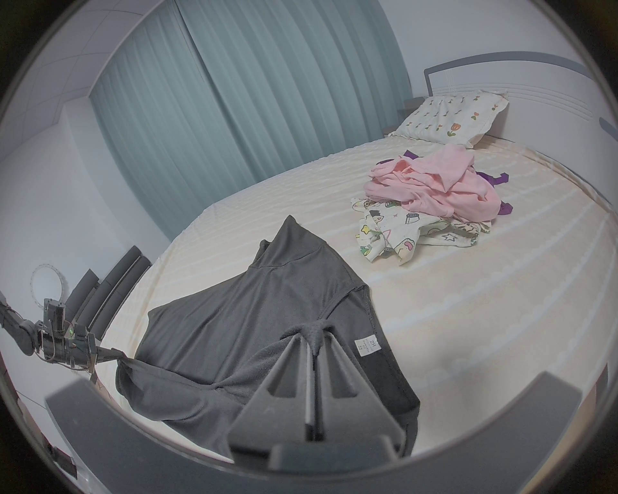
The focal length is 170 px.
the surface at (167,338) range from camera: 0.284 metres
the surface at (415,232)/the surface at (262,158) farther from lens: the surface at (262,158)
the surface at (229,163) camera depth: 1.417 metres
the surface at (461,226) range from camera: 0.212 metres
